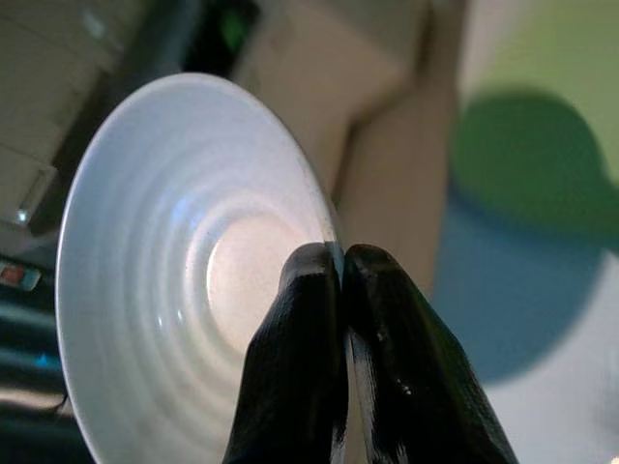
Is point (x=154, y=89) nearer the camera than point (x=179, y=245), or is it the reverse?
point (x=154, y=89)
Depth to point (x=203, y=159), please.
0.155 m
dist point (x=399, y=282) to point (x=154, y=89)?
0.107 m
quick q: point (x=399, y=282) under 0.1 m from the cam? Write 1 for yes and 0 for no.
1
How far is it from point (x=147, y=168) over to point (x=179, y=245)?
0.035 m
